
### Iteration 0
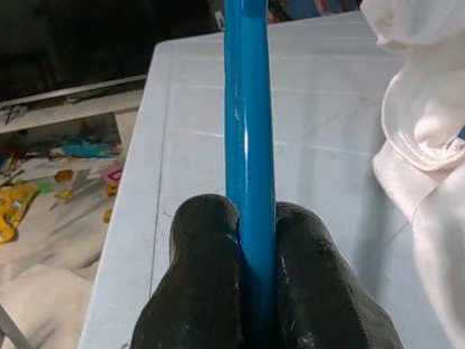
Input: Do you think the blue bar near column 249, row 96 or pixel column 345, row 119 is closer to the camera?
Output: the blue bar near column 249, row 96
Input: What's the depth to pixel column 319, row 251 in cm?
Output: approximately 7.5 centimetres
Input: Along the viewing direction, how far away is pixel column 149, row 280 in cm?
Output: approximately 21.6 centimetres

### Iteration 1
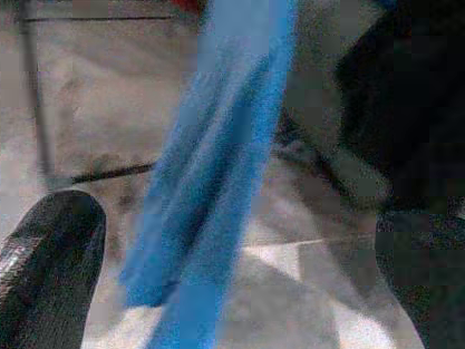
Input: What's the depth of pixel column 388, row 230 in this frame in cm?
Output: approximately 9.2 centimetres
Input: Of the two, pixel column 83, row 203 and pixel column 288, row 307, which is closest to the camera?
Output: pixel column 83, row 203

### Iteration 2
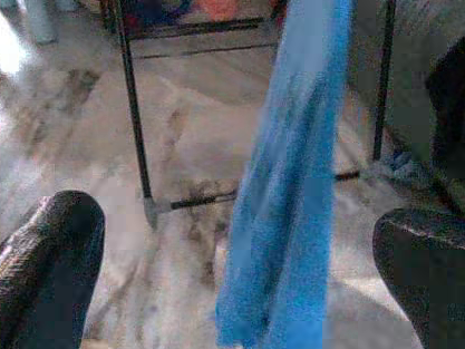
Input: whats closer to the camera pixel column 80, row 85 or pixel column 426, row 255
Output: pixel column 426, row 255

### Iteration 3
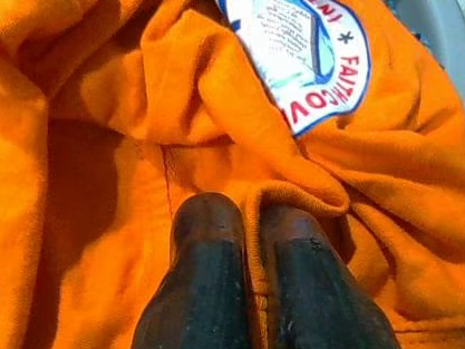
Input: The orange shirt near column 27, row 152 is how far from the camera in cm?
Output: approximately 11.0 centimetres
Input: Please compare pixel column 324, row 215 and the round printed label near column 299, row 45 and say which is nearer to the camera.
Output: pixel column 324, row 215
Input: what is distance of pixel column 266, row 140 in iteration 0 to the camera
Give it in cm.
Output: approximately 9.0 centimetres
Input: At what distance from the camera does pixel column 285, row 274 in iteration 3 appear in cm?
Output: approximately 7.0 centimetres
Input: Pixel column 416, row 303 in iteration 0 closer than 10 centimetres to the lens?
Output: no
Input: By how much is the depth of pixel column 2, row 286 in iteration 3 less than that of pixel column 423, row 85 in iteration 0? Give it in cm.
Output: 16.2 centimetres
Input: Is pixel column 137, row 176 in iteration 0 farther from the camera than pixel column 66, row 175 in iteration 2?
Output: no
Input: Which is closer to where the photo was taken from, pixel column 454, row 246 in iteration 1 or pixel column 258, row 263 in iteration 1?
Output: pixel column 454, row 246 in iteration 1
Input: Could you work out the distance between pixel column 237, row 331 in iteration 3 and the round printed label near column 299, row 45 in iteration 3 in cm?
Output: approximately 9.4 centimetres
